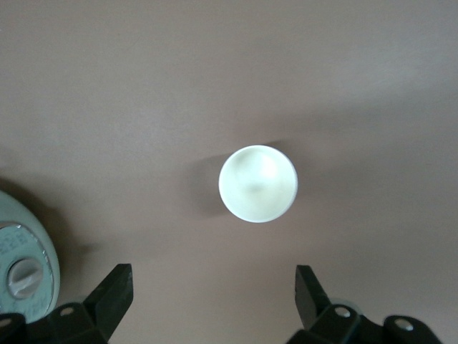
Input: Tell me which way, left or right, the TCP should go for the white tapered plastic cup. Tell me briefly.
Output: The white tapered plastic cup? right.
Input: In the direction the gripper is pointing, how far off is the white tapered plastic cup? Tell me briefly.
Output: Looks like 0.196m.
Input: Looking through the wrist camera, do I go up or down to face the white tapered plastic cup head-on? Answer in a sentence.
Output: Shift up.
